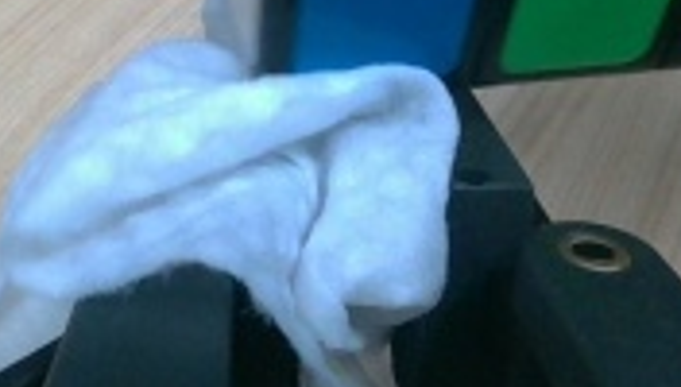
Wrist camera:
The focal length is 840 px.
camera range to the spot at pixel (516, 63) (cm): 7.4
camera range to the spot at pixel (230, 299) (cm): 7.1
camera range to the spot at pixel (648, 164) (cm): 19.5
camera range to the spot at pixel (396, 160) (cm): 7.6
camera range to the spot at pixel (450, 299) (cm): 8.0
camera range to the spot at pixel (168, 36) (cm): 21.3
